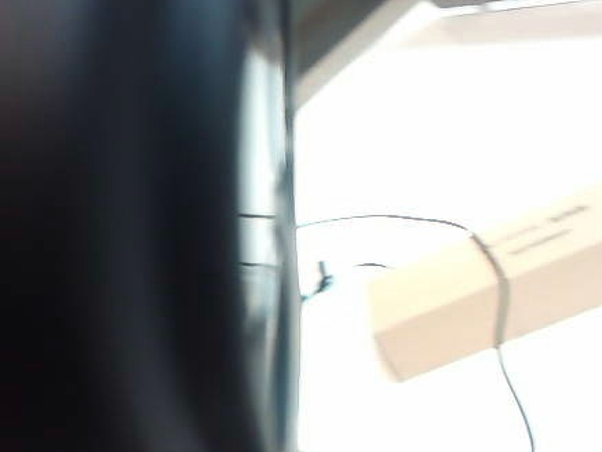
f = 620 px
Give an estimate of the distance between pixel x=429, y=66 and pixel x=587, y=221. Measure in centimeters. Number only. 56.2
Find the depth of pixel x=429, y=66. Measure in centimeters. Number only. 96.8
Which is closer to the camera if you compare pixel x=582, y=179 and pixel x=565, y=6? pixel x=582, y=179
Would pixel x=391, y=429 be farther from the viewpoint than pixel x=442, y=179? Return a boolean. False
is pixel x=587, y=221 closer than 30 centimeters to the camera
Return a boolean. False
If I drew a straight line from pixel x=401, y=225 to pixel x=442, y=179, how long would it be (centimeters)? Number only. 7.9
